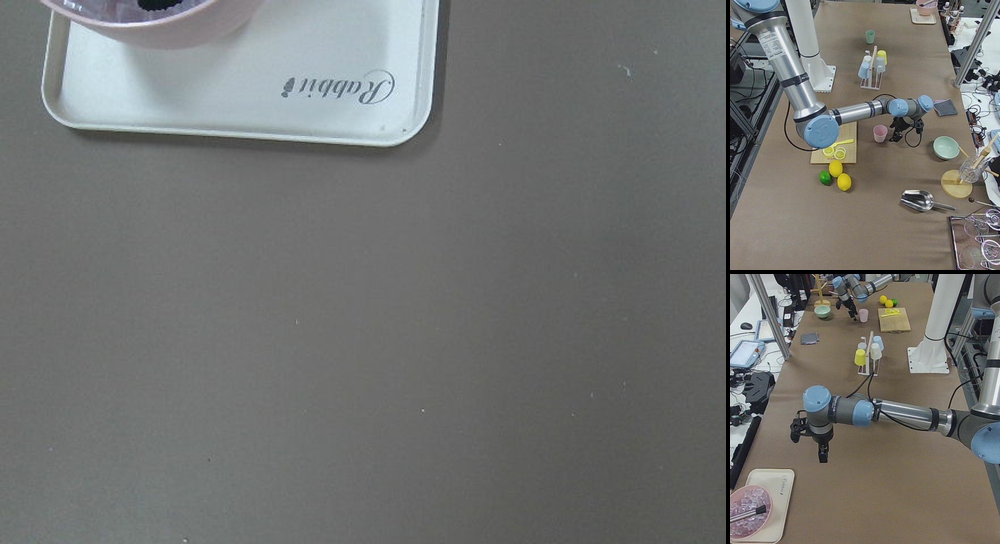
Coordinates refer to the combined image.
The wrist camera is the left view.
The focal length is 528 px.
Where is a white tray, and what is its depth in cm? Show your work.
Position in the image: (239, 102)
Opposite edges: (44, 73), (433, 73)
Span in the image = 433 - 44 = 389 px
Real span ≈ 30.9 cm
Depth = focal length · real span / span in the image = 528 · 30.9 / 389 = 41.9 cm
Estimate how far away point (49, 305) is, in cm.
41.2
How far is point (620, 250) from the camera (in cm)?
38.8
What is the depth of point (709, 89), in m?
0.393
